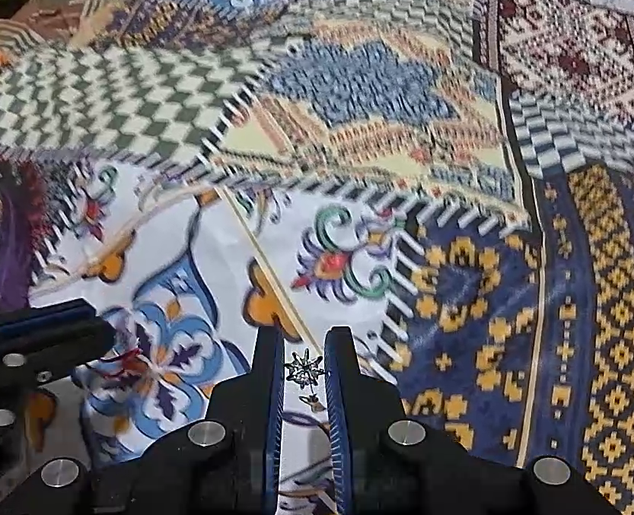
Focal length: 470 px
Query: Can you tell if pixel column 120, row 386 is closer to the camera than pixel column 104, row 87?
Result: Yes.
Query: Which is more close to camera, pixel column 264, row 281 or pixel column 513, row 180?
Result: Pixel column 264, row 281.
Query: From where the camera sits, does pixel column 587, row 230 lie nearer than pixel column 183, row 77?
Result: Yes.
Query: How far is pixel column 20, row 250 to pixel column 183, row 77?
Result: 153 mm.
